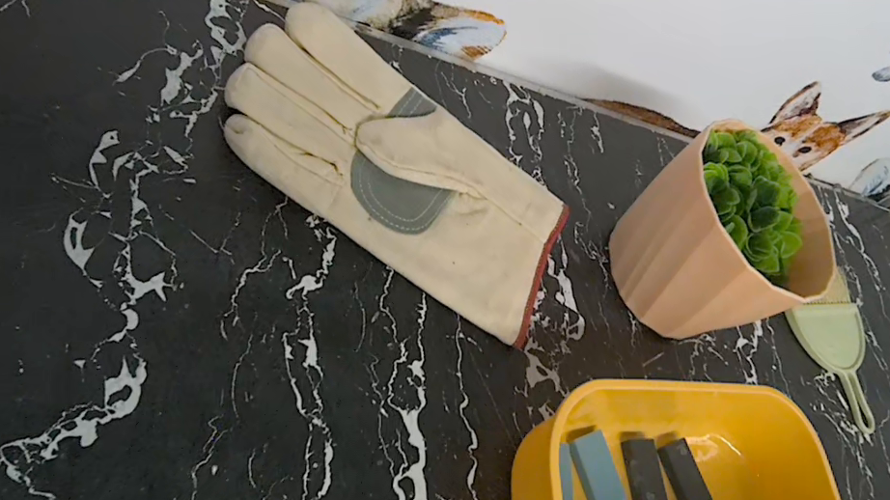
Prompt: What is the true length of the cream work glove, not its size in pixels, in inches?
Response: The actual length of the cream work glove is close to 9.5 inches.

Prompt: distance from the blue eraser at 590,448 to the peach plant pot at 686,279, in inches?
Response: Between the blue eraser at 590,448 and the peach plant pot at 686,279, the distance is 4.9 inches.

